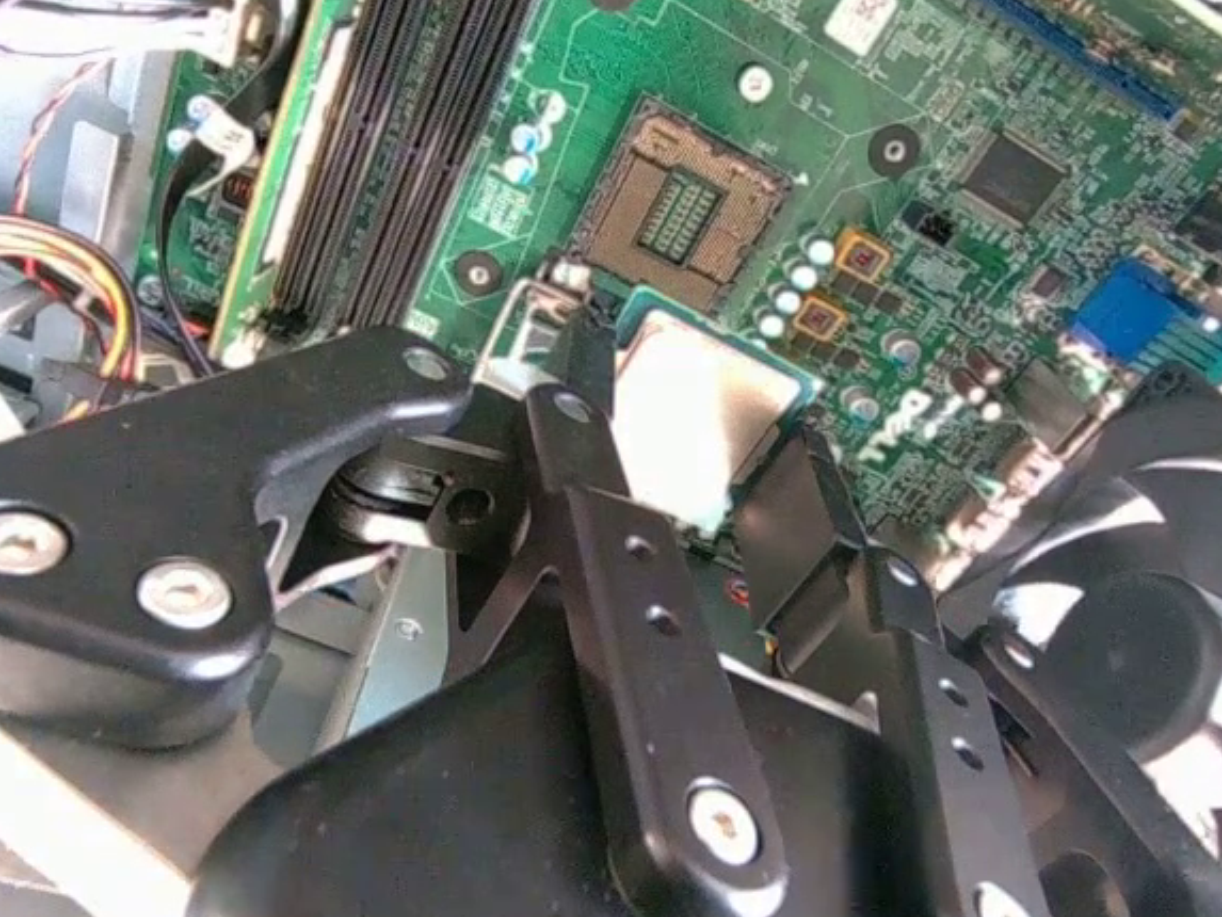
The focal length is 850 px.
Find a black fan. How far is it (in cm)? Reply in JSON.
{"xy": [1142, 621], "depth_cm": 15.3}
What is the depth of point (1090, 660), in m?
0.160
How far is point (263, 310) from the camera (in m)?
0.210
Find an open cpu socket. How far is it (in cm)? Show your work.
Pixel: (685, 214)
Edges: (603, 171), (748, 253)
Apparent size = sqrt((748 - 603)^2 + (253 - 171)^2) = 167 px
Actual size: about 4.1 cm
Distance = focal length * actual size / apparent size = 850 * 4.1 / 167 = 20.9 cm
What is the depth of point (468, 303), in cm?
22.3
